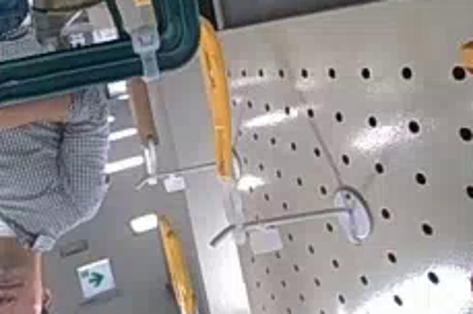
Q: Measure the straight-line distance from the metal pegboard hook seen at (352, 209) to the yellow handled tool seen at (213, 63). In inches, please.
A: 5.5 inches
